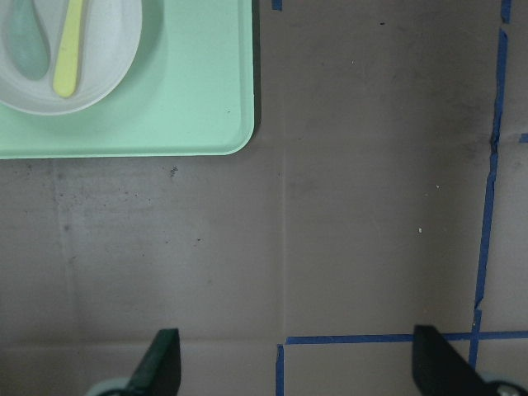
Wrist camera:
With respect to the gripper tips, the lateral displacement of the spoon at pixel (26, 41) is 0.258 m left.
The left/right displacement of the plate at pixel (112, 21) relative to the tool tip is 0.169 m left.
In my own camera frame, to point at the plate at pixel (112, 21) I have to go up.
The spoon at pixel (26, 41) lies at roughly 0.389 m from the camera.
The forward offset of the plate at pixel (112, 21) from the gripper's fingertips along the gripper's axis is 0.247 m.
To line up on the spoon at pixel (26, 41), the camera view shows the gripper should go up.
